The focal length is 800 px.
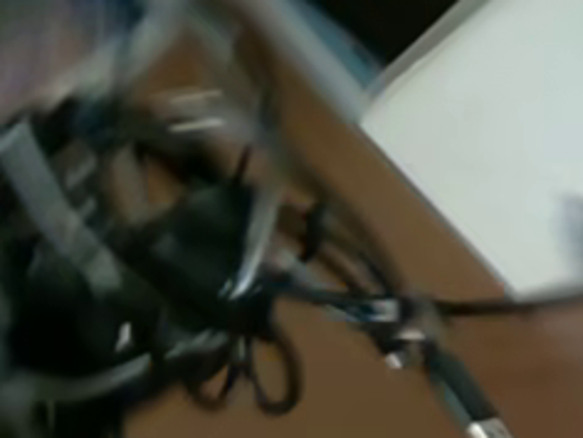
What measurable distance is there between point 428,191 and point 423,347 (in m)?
0.846

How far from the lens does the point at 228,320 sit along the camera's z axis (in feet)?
0.981

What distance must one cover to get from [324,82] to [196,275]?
835 mm

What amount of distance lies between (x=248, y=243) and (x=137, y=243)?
0.042m

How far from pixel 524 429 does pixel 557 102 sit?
34.6 cm

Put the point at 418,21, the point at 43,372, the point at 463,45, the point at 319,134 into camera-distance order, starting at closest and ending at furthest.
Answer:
the point at 43,372 → the point at 463,45 → the point at 418,21 → the point at 319,134

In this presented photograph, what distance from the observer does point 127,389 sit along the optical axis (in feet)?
0.993

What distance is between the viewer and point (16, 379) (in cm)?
29.6

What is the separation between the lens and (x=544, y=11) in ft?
2.279

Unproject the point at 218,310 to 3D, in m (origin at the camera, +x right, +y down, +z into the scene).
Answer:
(-0.025, 0.033, 0.299)

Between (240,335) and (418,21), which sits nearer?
(240,335)

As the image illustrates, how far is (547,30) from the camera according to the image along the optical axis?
2.325 ft

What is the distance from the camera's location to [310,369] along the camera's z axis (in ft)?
3.384

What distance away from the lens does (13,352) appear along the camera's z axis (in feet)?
0.974

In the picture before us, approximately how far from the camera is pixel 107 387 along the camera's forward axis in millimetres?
303

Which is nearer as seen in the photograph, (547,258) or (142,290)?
(142,290)

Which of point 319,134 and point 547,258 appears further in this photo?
point 319,134

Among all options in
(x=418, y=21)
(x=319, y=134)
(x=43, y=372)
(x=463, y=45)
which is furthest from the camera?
(x=319, y=134)

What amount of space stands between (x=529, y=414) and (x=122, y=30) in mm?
676

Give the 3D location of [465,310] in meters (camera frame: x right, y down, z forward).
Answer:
(0.244, 0.128, 1.098)

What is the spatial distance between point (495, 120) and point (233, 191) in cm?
62.7

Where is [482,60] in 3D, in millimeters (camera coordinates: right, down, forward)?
(197, -163, 807)

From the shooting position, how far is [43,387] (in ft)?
0.979
